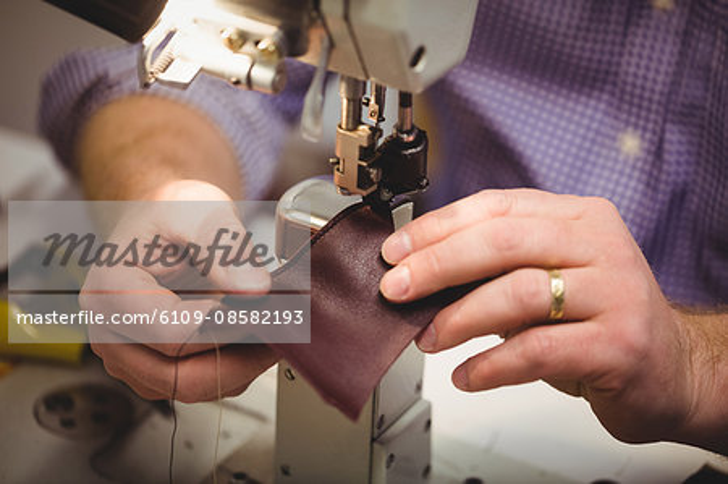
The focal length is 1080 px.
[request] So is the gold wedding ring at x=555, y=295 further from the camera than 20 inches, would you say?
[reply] No.
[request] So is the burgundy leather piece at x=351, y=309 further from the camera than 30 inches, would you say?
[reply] No.
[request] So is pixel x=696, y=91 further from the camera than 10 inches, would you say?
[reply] Yes.
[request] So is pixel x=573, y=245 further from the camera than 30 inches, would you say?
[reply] No.
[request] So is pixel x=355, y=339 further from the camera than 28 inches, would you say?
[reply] No.
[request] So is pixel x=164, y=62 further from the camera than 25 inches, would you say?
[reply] No.
